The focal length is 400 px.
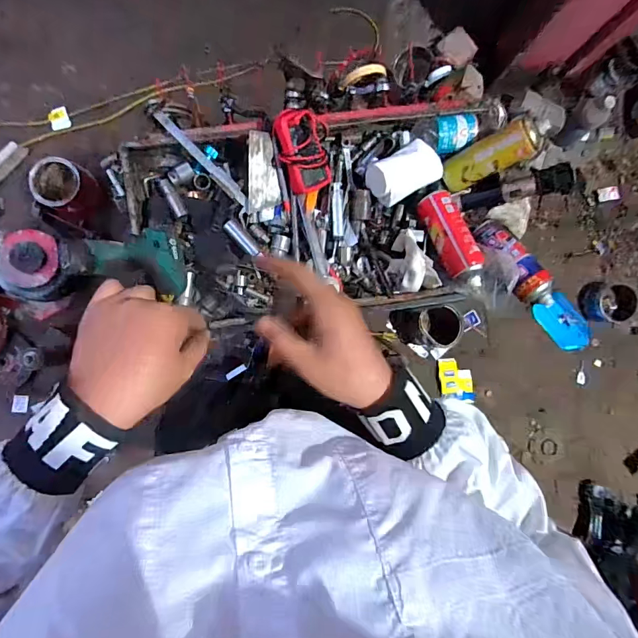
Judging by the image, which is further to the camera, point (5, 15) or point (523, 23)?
point (5, 15)

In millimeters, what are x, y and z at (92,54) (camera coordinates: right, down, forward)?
(-885, -1033, 1576)

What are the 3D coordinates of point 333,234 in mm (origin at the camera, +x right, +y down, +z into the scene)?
(28, -159, 763)

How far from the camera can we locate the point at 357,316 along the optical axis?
1.083 ft

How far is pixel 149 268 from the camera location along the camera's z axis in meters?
0.68

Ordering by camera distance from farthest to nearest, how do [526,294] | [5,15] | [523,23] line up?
1. [5,15]
2. [523,23]
3. [526,294]

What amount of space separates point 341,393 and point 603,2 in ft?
4.91

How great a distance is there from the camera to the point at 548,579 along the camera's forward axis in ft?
0.73

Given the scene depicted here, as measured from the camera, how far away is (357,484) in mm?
267

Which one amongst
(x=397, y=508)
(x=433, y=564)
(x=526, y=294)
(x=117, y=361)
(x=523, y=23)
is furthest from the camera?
(x=523, y=23)

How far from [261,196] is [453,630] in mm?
686

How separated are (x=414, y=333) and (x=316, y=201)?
82.7 cm

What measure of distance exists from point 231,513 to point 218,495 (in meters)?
0.01

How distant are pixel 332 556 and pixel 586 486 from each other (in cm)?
168.6

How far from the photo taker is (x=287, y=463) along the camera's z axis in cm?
27.7

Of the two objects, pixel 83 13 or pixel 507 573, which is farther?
pixel 83 13

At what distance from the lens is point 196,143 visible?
0.73m

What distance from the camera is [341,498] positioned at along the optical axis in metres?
0.26

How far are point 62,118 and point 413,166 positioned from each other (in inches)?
51.87

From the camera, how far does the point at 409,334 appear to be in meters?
1.48

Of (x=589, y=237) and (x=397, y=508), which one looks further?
(x=589, y=237)

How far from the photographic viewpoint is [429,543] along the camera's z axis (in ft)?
0.76

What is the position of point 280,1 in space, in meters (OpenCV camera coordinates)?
(-0.150, -1.250, 1.590)
